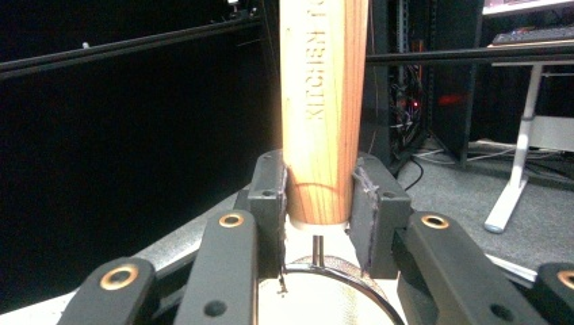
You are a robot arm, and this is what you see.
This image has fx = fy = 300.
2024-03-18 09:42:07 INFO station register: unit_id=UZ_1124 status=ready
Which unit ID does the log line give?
The log line gives the unit ID UZ_1124.
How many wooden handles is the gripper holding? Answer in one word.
One
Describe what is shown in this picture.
A dark robotic gripper holds a light wooden handle upright in front of black panels, with cables and a grey floor behind it.
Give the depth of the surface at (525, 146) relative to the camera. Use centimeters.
136.0
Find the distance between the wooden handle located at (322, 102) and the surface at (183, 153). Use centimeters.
133.1
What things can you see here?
A wooden handle, a dark gripper, black panels, some cables, a white metal leg and a grey floor.
